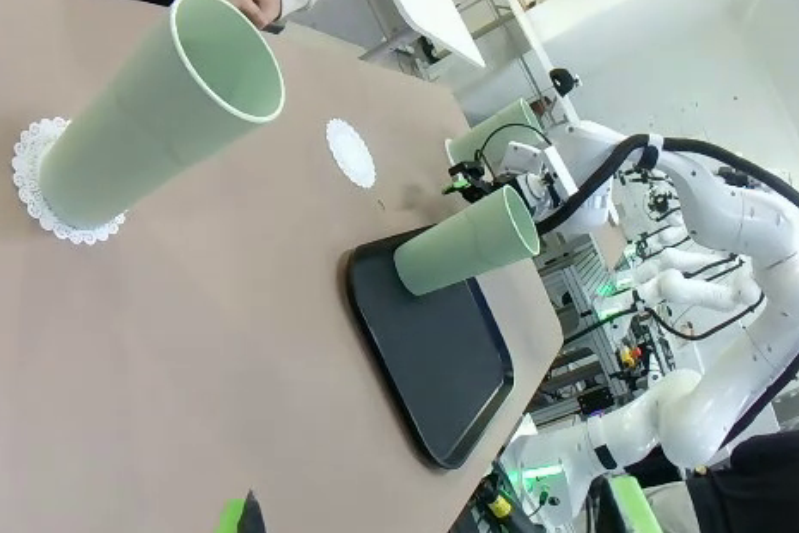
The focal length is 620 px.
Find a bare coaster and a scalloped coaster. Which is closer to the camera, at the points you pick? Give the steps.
Bare coaster: at (346, 152), depth ~ 74.2 cm
Scalloped coaster: at (31, 172), depth ~ 33.6 cm
Compare the depths: 33.6 < 74.2
Answer: scalloped coaster
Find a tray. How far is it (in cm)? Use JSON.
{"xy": [447, 365], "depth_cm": 76.2}
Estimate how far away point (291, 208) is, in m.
0.594
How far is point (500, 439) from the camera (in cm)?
82.4
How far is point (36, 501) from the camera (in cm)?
27.0
